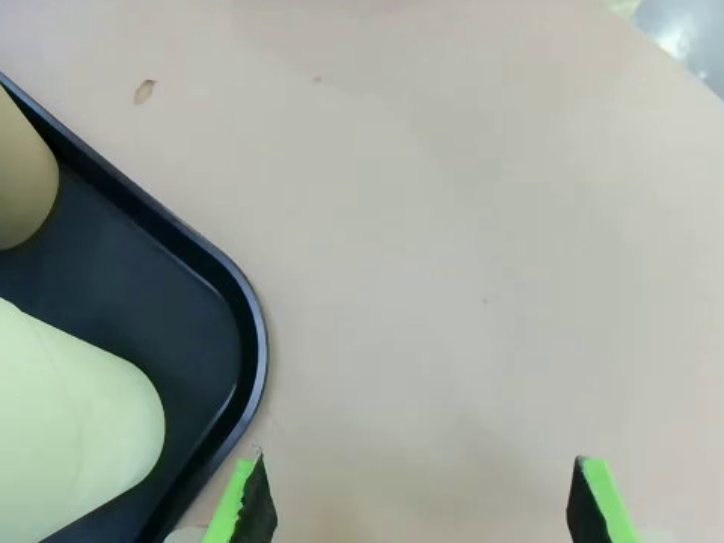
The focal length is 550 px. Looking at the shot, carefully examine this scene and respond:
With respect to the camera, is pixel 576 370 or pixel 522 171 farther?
pixel 522 171

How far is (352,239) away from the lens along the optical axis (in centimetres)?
26.4

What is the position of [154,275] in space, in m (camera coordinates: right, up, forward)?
(-0.099, 0.000, 0.249)

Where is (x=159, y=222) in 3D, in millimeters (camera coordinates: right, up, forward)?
(-96, 24, 248)

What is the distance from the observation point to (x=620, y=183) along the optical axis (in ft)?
0.922

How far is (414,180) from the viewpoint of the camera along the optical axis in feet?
0.898

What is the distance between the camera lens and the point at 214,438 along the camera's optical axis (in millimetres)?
231

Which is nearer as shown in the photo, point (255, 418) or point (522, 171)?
point (255, 418)

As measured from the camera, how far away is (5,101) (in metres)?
0.202

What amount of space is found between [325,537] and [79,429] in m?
0.137

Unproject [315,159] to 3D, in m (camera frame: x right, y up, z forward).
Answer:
(-0.024, 0.057, 0.274)

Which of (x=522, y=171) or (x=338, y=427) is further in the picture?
(x=522, y=171)

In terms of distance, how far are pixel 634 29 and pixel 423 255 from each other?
0.728 ft

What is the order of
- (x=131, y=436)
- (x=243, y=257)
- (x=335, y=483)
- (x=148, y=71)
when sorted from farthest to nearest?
(x=148, y=71), (x=243, y=257), (x=335, y=483), (x=131, y=436)

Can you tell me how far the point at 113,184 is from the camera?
0.828 feet

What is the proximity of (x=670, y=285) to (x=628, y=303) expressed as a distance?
1.23 inches

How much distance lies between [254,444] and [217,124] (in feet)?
0.534

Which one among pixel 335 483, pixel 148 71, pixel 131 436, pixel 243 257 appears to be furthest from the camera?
pixel 148 71

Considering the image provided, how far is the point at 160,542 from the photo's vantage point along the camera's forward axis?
0.218 m

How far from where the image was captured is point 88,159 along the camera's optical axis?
25.3cm

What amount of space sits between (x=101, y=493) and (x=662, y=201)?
31.1 cm

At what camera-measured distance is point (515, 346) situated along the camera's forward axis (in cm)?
25.6

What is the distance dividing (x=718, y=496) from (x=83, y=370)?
12.32 inches
